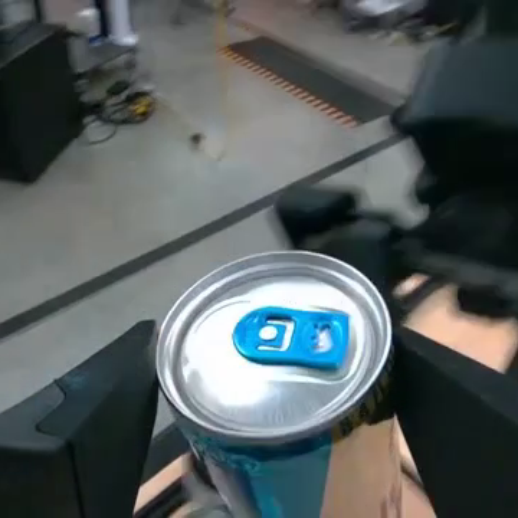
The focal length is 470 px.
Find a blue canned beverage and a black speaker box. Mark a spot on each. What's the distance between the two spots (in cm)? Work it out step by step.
Blue canned beverage: pixel (276, 353), depth ≈ 9.4 cm
Black speaker box: pixel (12, 78), depth ≈ 197.6 cm
Offset in the image plane ≈ 124.4 cm
Depth offset = 197.6 - 9.4 = 188.2 cm
Straight-line distance = √(offset in the image plane² + depth offset²) = √(124.4² + 188.2²) = 225.6 cm
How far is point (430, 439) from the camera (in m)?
0.085
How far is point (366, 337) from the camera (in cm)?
9.6
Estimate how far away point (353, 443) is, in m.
0.091
